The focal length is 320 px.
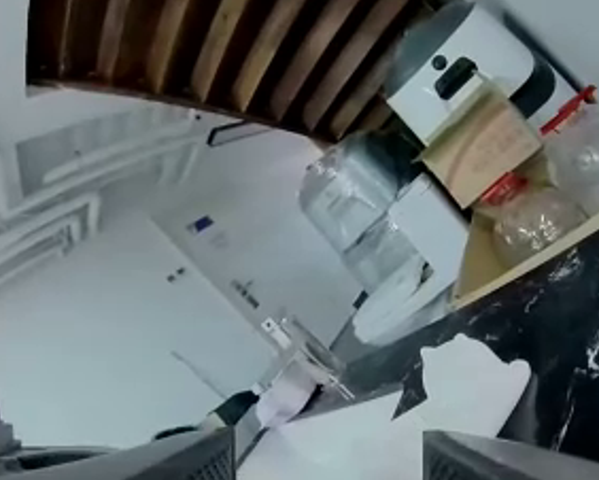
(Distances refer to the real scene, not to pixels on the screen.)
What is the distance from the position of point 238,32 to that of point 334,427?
1.940 meters

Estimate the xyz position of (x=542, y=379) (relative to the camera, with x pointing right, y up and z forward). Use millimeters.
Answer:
(183, -101, 190)

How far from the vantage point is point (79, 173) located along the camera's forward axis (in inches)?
81.48

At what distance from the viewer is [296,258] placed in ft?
11.277

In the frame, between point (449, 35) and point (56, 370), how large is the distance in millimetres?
2878

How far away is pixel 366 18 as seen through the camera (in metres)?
1.843

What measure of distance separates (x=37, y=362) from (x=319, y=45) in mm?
2829

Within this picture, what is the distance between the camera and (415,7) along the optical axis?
5.897ft

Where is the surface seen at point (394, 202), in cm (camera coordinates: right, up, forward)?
(32.0, 13.0, 106.8)

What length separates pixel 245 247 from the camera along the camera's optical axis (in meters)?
3.208

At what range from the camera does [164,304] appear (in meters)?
2.504

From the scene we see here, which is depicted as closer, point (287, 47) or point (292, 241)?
point (287, 47)

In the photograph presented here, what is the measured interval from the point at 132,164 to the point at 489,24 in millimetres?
2691

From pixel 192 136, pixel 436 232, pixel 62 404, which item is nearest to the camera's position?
pixel 436 232

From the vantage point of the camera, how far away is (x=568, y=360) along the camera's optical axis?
183mm

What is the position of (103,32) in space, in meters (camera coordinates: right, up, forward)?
(-1.046, 1.121, 1.456)

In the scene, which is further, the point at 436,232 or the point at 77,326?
the point at 77,326

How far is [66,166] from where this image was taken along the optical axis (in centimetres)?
190.2

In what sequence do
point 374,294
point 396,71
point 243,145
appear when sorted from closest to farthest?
1. point 396,71
2. point 374,294
3. point 243,145

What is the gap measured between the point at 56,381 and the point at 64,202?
1.270 m

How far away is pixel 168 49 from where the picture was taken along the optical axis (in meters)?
1.602

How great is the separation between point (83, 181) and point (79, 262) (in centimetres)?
67.9
